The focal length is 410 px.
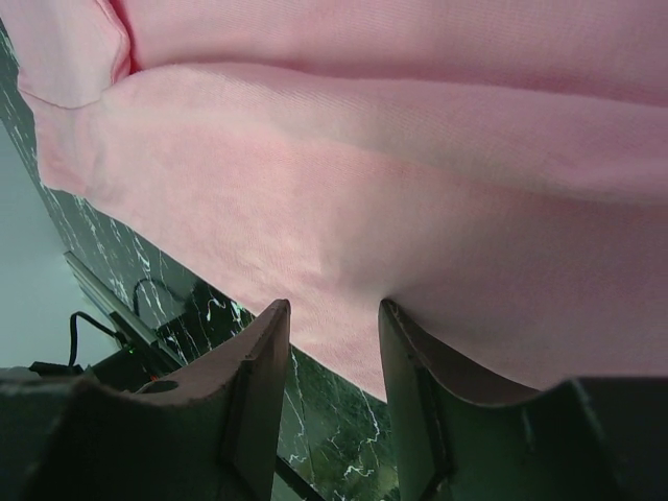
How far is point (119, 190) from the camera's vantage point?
294 millimetres

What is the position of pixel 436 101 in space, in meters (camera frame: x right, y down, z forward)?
(0.023, -0.036, 0.095)

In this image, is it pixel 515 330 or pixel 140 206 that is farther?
pixel 140 206

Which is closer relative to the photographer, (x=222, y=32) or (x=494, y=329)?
(x=494, y=329)

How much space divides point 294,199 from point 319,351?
2.92 inches

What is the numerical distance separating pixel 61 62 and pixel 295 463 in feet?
1.094

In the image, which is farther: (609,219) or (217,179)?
(217,179)

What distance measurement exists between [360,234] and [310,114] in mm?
43

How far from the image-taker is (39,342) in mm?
742

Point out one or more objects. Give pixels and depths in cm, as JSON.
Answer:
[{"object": "pink t-shirt", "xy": [365, 157], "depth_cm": 12.5}]

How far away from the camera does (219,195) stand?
199mm

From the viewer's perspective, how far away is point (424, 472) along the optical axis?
0.073 m

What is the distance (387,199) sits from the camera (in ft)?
0.415

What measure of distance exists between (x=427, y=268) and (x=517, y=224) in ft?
0.106

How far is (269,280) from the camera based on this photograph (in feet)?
0.644

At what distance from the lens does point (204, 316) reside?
0.316 m

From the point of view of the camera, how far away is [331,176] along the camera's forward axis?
0.139m

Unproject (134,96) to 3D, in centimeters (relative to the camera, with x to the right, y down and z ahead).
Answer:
(-9.5, -7.4, 18.9)
